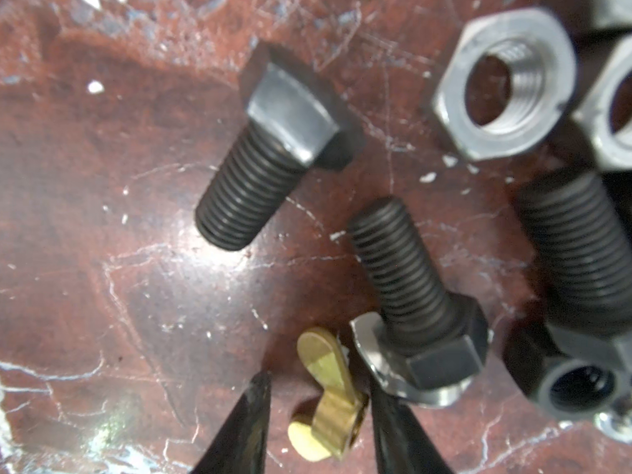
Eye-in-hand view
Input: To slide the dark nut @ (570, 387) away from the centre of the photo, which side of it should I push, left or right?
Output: Left.
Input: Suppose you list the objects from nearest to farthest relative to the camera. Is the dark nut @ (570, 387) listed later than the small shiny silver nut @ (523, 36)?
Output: Yes.
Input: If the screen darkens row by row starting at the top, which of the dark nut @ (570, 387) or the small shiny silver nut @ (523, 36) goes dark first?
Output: The small shiny silver nut.
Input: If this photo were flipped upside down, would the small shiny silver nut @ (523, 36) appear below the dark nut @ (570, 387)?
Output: Yes.
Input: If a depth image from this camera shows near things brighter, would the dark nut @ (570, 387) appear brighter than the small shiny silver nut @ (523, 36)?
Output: No.
